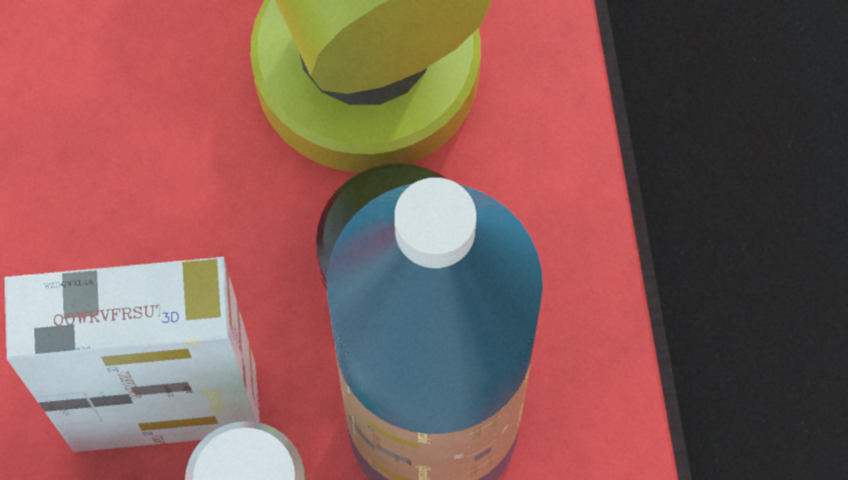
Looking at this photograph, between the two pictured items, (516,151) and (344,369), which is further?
(516,151)

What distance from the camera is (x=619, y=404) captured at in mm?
1034

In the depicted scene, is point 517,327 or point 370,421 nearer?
point 517,327

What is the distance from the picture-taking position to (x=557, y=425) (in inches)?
40.56

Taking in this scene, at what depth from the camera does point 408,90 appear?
41.47 inches

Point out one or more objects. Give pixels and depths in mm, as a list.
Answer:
- bottle (434, 331): 775 mm

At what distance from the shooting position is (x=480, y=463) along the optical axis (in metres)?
0.949

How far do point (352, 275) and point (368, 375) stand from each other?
4.9 cm

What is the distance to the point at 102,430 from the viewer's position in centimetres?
99.0

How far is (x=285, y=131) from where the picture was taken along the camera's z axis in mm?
1063

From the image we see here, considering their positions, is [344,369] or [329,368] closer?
[344,369]

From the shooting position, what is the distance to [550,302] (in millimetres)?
1052

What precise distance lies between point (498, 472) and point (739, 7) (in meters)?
0.436

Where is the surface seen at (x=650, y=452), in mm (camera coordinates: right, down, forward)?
(116, 109, 1025)

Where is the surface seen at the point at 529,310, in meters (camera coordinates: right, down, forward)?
(0.042, 0.028, 0.800)

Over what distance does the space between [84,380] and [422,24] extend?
0.229m

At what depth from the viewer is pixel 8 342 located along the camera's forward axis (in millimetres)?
865

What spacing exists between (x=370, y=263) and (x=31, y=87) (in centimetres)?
38.3
